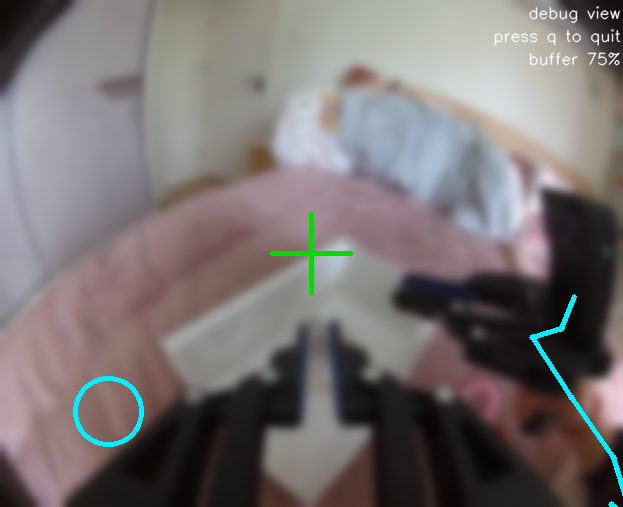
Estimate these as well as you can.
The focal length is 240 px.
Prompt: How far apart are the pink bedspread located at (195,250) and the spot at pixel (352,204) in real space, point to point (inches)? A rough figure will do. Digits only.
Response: 20

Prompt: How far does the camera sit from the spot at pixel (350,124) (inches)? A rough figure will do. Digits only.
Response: 32

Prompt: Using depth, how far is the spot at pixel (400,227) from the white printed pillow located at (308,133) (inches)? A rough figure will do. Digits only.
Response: 21

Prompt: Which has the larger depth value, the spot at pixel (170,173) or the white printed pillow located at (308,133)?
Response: spot at pixel (170,173)

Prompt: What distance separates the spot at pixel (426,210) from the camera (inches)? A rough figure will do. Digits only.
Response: 32

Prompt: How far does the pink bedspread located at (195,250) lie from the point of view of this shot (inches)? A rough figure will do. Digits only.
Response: 16

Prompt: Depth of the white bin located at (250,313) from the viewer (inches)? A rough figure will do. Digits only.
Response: 10

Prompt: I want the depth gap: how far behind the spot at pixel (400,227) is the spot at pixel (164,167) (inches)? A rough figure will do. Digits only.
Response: 48

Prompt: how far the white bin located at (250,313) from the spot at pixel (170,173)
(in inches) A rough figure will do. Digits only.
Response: 96

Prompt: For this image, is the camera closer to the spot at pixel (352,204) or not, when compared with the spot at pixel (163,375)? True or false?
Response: false

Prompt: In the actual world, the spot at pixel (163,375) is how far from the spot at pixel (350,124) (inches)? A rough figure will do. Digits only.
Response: 38

